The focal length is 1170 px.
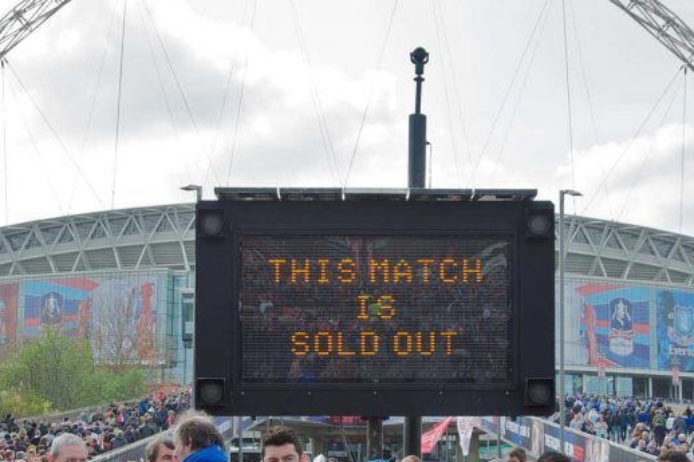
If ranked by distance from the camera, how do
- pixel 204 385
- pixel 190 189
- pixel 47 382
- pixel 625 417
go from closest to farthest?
pixel 204 385 → pixel 190 189 → pixel 625 417 → pixel 47 382

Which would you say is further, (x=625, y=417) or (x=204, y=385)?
(x=625, y=417)

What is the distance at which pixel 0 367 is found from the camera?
75.8 metres

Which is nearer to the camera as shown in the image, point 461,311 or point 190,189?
point 461,311

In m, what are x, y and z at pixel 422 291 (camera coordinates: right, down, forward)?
(0.75, 0.60, 11.46)

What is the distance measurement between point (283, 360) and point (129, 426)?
101 ft

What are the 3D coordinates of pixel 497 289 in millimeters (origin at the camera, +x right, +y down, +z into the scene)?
(1486, 582, 11452)

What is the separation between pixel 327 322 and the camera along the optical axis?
1142 centimetres

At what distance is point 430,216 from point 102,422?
3523cm

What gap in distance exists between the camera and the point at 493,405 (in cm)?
1117

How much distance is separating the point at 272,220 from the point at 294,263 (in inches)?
18.8

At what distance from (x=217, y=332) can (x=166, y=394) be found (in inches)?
2441

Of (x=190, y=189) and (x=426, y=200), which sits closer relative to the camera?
(x=426, y=200)

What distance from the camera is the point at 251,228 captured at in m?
11.5

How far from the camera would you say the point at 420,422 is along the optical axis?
11706 mm

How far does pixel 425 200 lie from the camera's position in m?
11.7

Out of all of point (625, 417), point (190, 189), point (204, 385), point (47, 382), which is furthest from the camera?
point (47, 382)

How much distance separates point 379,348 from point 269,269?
4.37 feet

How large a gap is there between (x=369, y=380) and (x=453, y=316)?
3.43 feet

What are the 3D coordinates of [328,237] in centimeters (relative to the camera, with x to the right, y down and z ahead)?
(-18, 7, 1155)

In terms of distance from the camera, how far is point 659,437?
36.1 metres

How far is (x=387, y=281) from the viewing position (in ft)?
37.7

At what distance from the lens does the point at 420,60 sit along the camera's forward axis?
15368 mm
